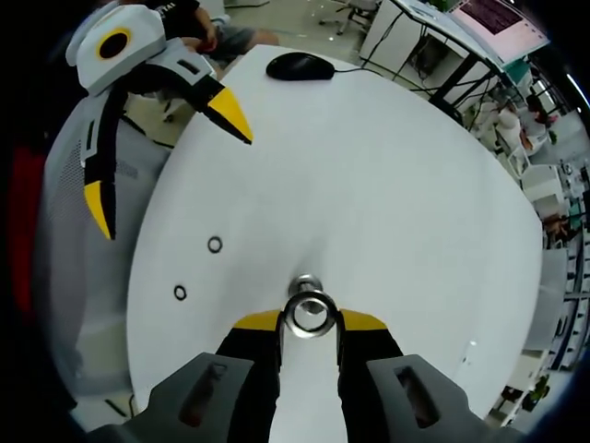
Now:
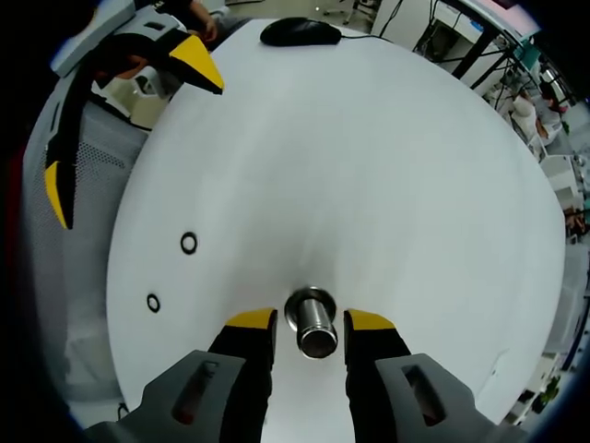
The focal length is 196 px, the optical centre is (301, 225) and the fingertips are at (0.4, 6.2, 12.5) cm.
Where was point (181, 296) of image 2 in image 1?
[206, 287]
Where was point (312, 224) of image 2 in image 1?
[310, 235]
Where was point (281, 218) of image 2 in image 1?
[287, 229]
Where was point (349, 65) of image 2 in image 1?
[342, 101]
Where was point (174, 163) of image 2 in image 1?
[200, 181]
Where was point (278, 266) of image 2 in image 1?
[284, 264]
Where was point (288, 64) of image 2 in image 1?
[290, 98]
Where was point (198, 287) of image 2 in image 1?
[221, 279]
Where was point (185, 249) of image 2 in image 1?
[212, 249]
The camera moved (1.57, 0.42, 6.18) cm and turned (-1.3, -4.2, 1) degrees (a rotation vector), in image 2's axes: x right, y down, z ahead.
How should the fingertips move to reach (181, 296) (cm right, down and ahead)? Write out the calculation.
Match in image 1: (206, 287)
Lens distortion: too large to triangulate
Depth ≈ 14.0 cm
Right of the camera ≈ -10.5 cm
Down from the camera ≈ 6.2 cm
From the fingertips = (right, down, depth) − fingertips = (-10.5, 6.2, 14.0) − (0.4, 6.2, 12.5) = (-10.9, 0.0, 1.5) cm
Between the fingers? no
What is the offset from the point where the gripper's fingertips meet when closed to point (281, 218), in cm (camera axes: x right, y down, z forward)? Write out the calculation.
Match in image 1: (287, 229)
Lens distortion: small
Without the rotation = (287, 229) rotated by (1.3, 4.2, -1) degrees = (301, 225)
Shift in x = 301 − 281 = 20 px
Pixels from centre = 301 − 301 = 0 px
Depth = (focal length × move right − pixels from centre × move ahead) / shift = (196 × 1.57 − 0 × 6.18) / 20 = (307.72 − 0) / 20 = 307.72 / 20 = 15.4 cm
Right of the camera = (x − centre x) × depth / focal length = (281 − 301) × 15.4 / 196 = -1.6 cm
Down from the camera = (y − centre y) × depth / focal length = (218 − 225) × 15.4 / 196 = -0.5 cm
From the fingertips = (right, down, depth) − fingertips = (-1.6, -0.5, 15.4) − (0.4, 6.2, 12.5) = (-2.0, -6.7, 2.9) cm
Between the fingers? no
